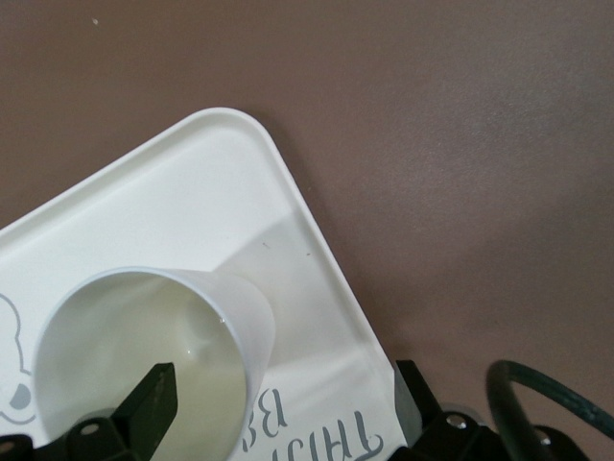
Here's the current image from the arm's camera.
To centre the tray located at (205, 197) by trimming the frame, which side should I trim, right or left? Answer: right
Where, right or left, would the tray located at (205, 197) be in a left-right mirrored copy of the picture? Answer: right
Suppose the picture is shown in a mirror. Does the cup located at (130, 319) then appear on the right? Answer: yes
